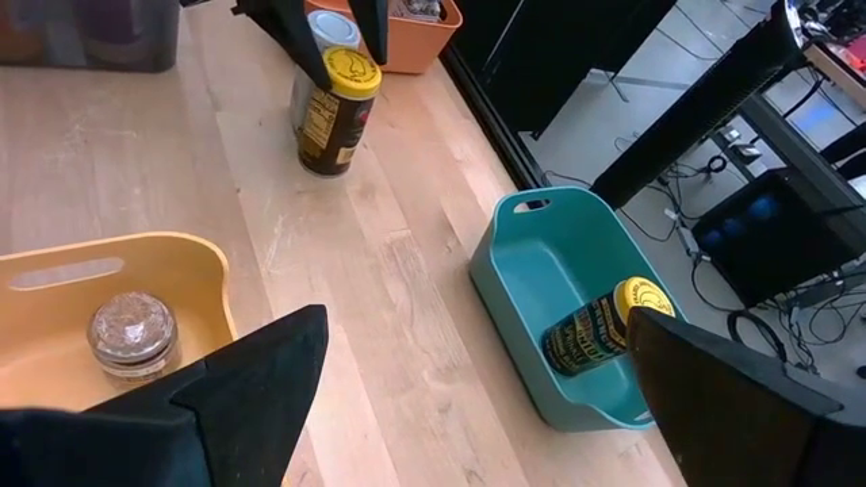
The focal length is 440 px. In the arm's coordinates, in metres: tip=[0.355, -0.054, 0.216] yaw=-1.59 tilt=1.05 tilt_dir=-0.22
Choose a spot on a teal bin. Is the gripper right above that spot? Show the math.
Teal bin: at (541, 271)
Spot straight below the gripper: (336, 477)
Offset right in the image ≈ 0.182 m
Offset up in the image ≈ 0.201 m
Image right, in the arm's axes = (cos(yaw), sin(yaw)) = (cos(-1.59), sin(-1.59)) = (-0.019, -1.000)
Image up, in the arm's axes = (-sin(yaw), cos(yaw)) = (1.000, -0.019)
Move = offset right · image right + offset up · image up = 0.182 · (-0.019, -1.000) + 0.201 · (1.000, -0.019) = (0.198, -0.186) m
Target = tip + move = (0.355, -0.054) + (0.198, -0.186) = (0.553, -0.240) m
Distance to move = √(0.198² + (-0.186)²) = 0.272 m
Lined up (within 0.02 m)? 0.272 ≥ 0.02, so no
